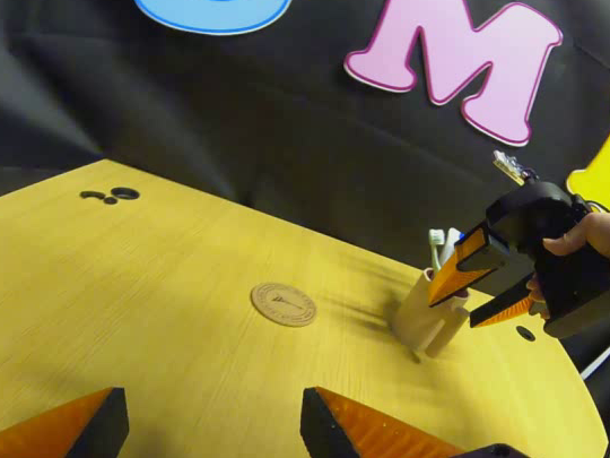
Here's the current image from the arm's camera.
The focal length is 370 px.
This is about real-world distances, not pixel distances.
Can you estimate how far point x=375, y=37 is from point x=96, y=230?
Somewhere around 54.4 centimetres.
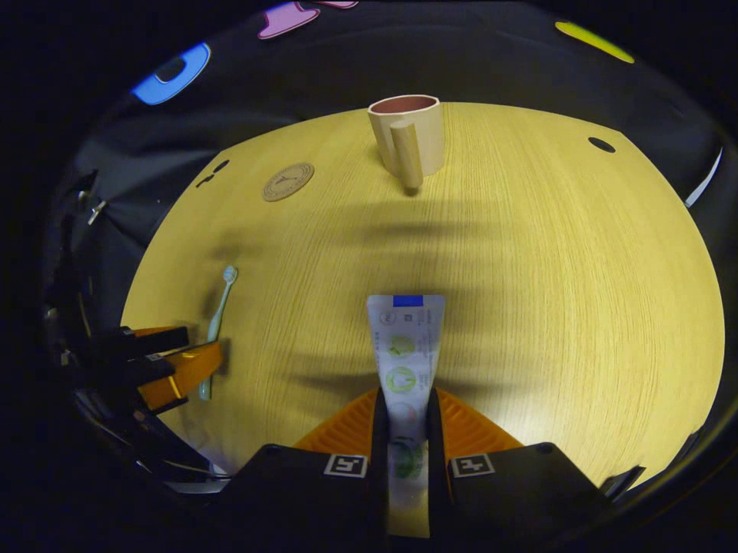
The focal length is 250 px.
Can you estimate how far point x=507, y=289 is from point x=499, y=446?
Somewhere around 14.4 centimetres.
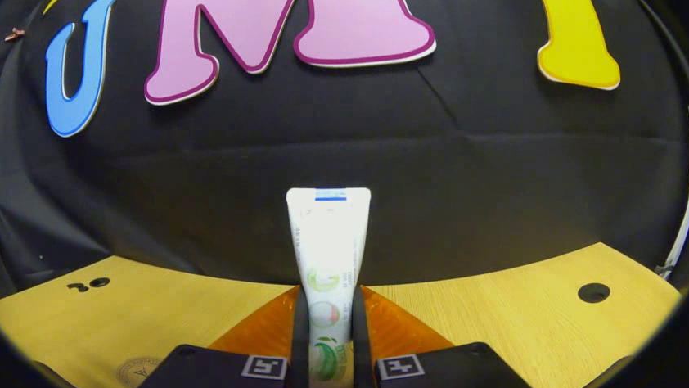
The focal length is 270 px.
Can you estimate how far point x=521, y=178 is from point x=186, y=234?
Somewhere around 50.5 centimetres.
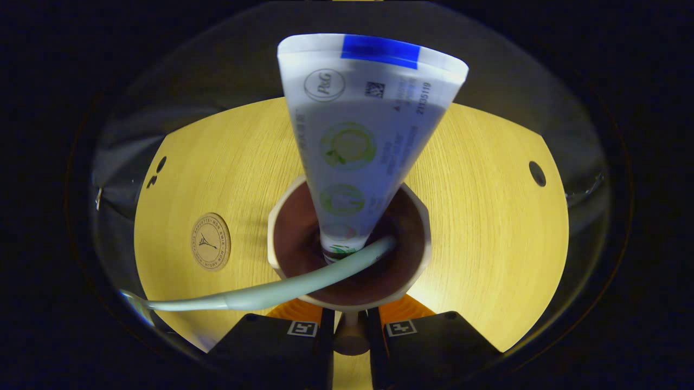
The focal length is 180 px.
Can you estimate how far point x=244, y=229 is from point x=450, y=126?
Somewhere around 31.5 centimetres.
